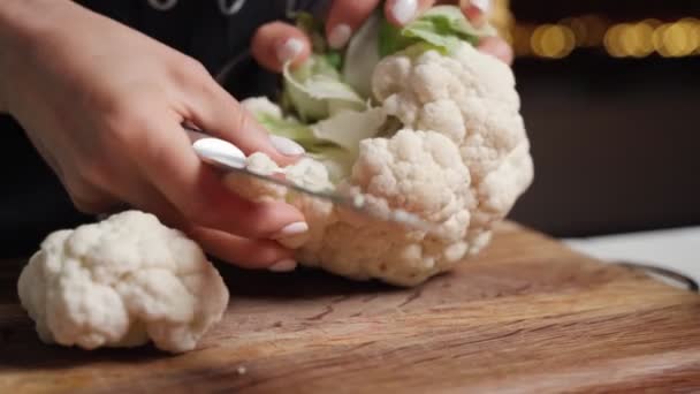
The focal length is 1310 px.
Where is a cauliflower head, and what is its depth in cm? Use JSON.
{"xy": [409, 160], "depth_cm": 65.1}
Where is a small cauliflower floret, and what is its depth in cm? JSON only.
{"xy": [121, 287], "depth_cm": 58.7}
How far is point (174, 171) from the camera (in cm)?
59.8
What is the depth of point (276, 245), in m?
0.667
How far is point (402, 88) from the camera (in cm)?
69.1
